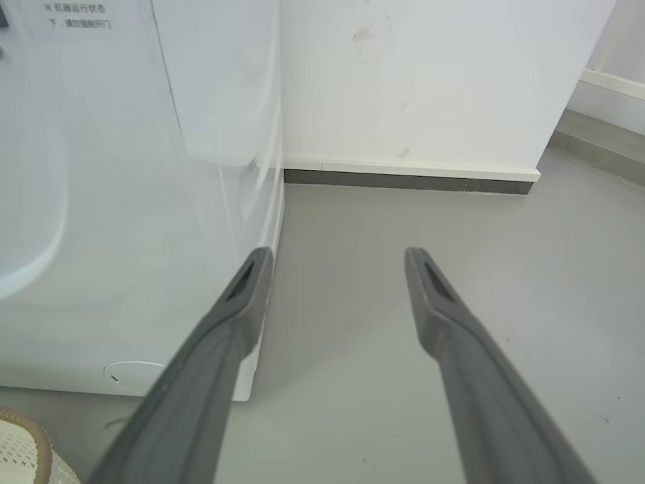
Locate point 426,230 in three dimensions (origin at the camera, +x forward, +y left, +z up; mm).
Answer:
(792, -251, 29)

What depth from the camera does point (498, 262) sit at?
71.9 cm

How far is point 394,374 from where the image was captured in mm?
525

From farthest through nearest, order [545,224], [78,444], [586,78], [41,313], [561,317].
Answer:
[586,78] > [545,224] > [561,317] > [78,444] > [41,313]

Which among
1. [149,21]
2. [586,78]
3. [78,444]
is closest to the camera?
[149,21]

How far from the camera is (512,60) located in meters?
0.684

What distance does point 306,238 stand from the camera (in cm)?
76.0

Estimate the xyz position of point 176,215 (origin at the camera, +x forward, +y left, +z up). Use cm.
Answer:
(23.2, 10.1, 1.9)

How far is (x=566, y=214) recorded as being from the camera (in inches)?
33.62

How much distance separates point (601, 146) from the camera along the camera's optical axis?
1.046 metres

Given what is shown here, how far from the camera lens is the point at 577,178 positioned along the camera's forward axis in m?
0.994

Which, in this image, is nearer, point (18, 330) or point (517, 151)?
point (18, 330)

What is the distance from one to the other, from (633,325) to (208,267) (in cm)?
78.7

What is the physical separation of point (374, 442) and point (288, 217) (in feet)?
1.707

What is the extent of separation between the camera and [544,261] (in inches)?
28.60

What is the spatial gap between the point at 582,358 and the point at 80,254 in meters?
0.731

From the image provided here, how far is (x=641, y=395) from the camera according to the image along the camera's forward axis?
500mm

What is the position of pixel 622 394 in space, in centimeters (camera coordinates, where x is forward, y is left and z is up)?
(50.2, -48.7, -24.8)

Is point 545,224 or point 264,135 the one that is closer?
point 264,135

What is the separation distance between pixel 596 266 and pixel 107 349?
932 millimetres

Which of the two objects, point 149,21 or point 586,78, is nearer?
point 149,21

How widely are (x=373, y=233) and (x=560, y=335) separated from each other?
1.375ft

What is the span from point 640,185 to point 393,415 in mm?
1129
